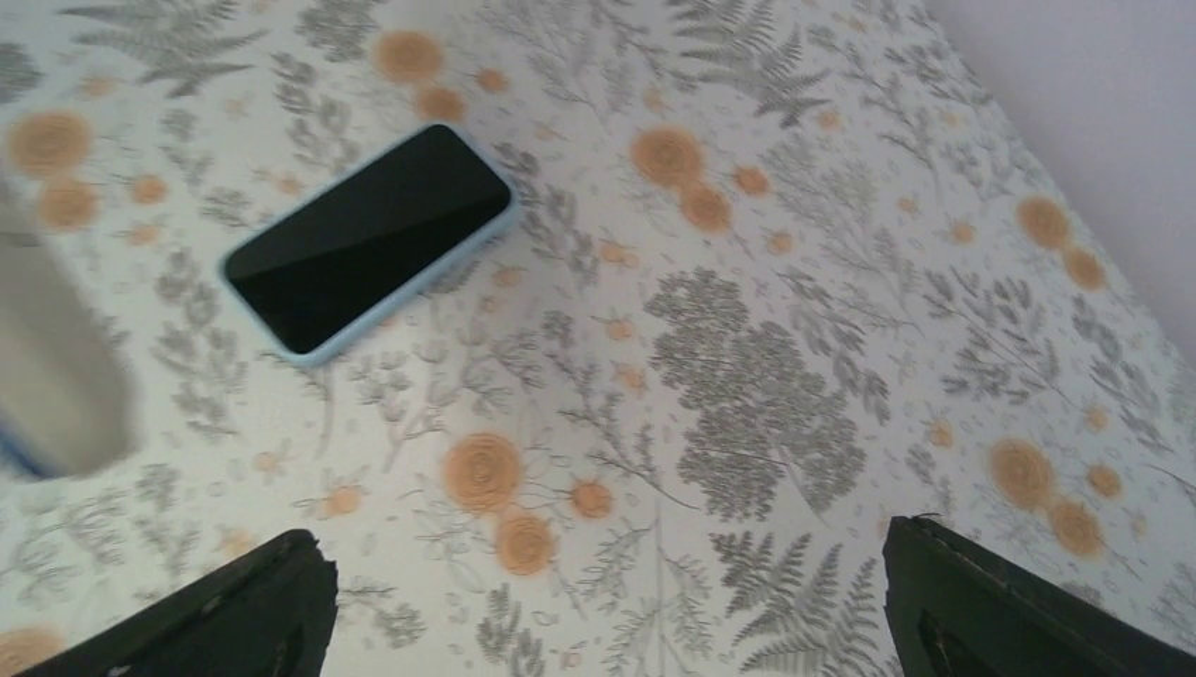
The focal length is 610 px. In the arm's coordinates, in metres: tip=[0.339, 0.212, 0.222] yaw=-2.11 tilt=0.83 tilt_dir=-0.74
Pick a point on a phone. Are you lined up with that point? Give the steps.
Phone: at (370, 234)
Spot straight below the gripper: (528, 569)
Gap right in the picture ≈ -0.091 m
Gap up in the picture ≈ 0.166 m
Picture right, in the arm's axes = (cos(yaw), sin(yaw)) = (cos(-2.11), sin(-2.11)) = (-0.513, -0.858)
Picture up, in the arm's axes = (-sin(yaw), cos(yaw)) = (0.858, -0.513)
Move = gap right · picture right + gap up · picture up = -0.091 · (-0.513, -0.858) + 0.166 · (0.858, -0.513) = (0.189, -0.007) m
Goal = tip + move = (0.339, 0.212) + (0.189, -0.007) = (0.528, 0.205) m
Distance to move = √(0.189² + (-0.007)²) = 0.189 m
Lined up (within 0.02 m)? 0.189 ≥ 0.02, so no
